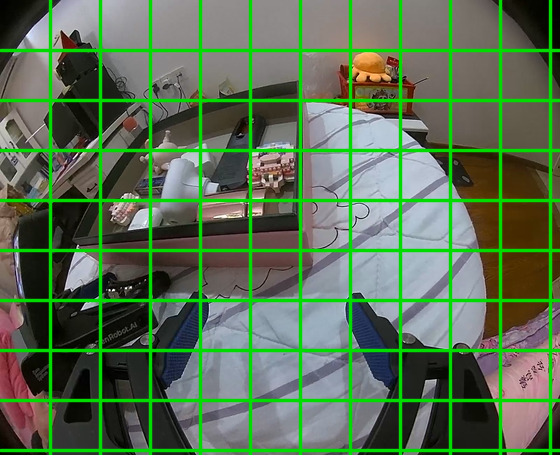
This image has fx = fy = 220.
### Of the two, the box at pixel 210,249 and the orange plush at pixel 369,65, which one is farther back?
The orange plush

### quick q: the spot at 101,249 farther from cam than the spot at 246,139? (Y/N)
N

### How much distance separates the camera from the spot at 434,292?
About 119 mm

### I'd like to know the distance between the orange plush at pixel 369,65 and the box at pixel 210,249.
About 967 mm

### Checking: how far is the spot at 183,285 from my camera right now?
About 175 mm

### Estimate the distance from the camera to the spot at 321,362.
About 119 mm

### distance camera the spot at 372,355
About 76 mm

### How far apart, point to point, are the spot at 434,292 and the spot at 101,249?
About 313 mm

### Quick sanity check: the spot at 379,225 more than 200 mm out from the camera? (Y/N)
N

